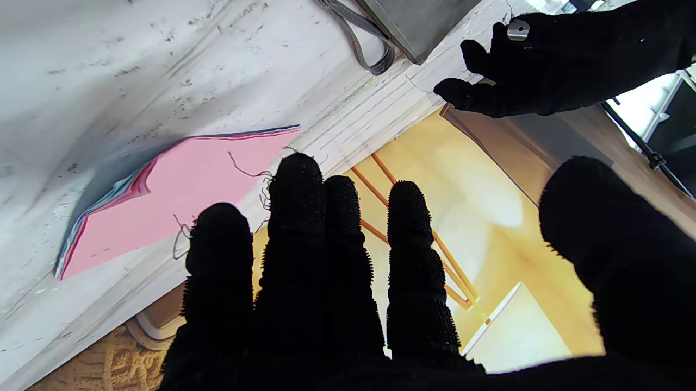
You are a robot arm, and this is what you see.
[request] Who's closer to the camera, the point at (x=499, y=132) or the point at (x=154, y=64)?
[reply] point at (x=154, y=64)
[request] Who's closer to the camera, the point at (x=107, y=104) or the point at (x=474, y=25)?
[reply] point at (x=107, y=104)
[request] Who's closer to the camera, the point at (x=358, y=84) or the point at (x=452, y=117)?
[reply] point at (x=358, y=84)
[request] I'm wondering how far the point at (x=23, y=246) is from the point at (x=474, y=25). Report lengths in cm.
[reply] 46.5
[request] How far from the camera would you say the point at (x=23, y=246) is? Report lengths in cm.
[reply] 15.9
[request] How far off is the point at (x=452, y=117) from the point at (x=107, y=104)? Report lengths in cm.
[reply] 75.5
